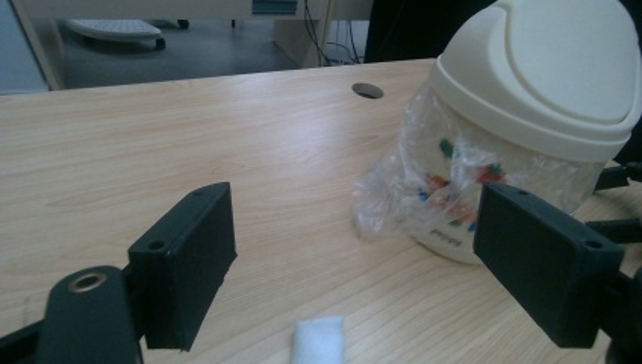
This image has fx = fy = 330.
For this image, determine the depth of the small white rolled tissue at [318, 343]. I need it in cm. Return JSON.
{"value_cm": 20.0}

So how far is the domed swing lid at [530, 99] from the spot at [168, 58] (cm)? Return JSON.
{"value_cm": 192.8}

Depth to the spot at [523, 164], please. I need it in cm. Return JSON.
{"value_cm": 20.5}

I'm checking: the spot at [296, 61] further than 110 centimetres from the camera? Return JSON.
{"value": true}

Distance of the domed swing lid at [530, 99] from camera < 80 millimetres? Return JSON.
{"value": false}

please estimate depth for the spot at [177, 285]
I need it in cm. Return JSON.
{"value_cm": 6.6}

